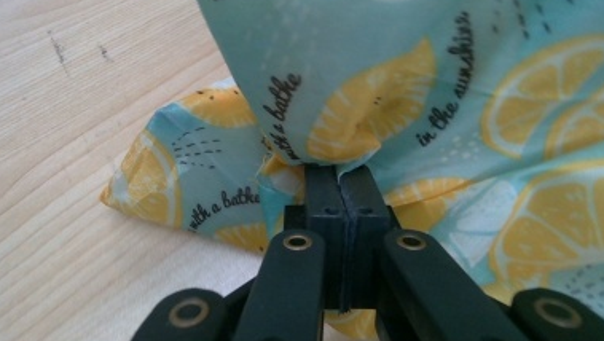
Query: I want to know how far the spot at (316,325) is from the camera.
A: 30 mm B: 89 mm C: 51 mm
Result: C: 51 mm
Query: Length of the straight line joining the spot at (333,206) and the spot at (316,325)?
A: 34 mm B: 18 mm
Result: A: 34 mm
Query: I want to know how far the spot at (346,131) is from the camera.
A: 54 mm B: 90 mm
Result: B: 90 mm
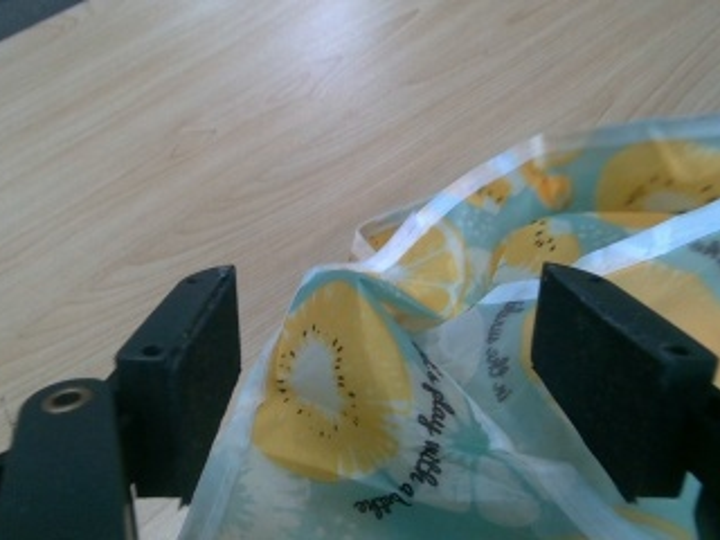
Query: I want to know how far the spot at (142,142) is from the camera.
A: 293 mm B: 577 mm
Result: A: 293 mm
Query: Length of the straight line joining the spot at (565,25) and the spot at (136,390)?
A: 362 mm B: 174 mm C: 754 mm D: 1570 mm
Result: A: 362 mm
Query: I want to know how far the spot at (635,61) is from the camera.
A: 100 mm B: 314 mm C: 177 mm D: 56 mm
Result: B: 314 mm
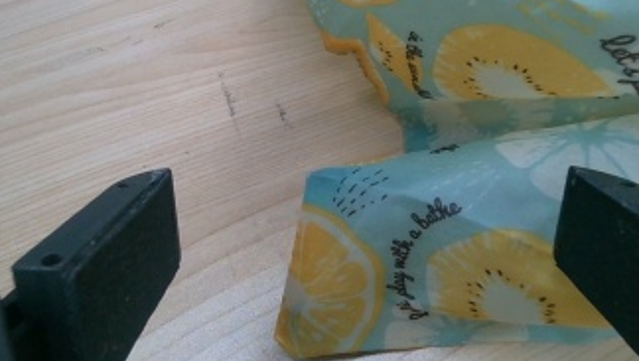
Query: I want to know how far the spot at (190,46) is from the camera.
A: 222 mm B: 106 mm C: 464 mm D: 51 mm
Result: A: 222 mm
Query: Length of the straight line joining the spot at (77,38) and the spot at (251,275)?
A: 178 mm B: 127 mm
Result: A: 178 mm
Query: I want to know how far the spot at (251,275) is from the camera.
A: 99 mm B: 155 mm
Result: B: 155 mm
